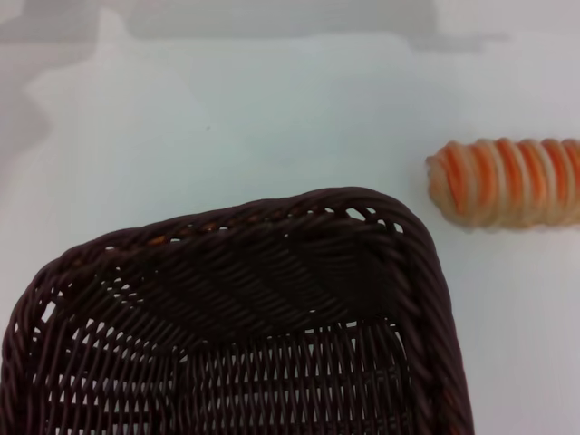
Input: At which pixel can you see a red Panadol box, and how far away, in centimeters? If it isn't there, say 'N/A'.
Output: N/A
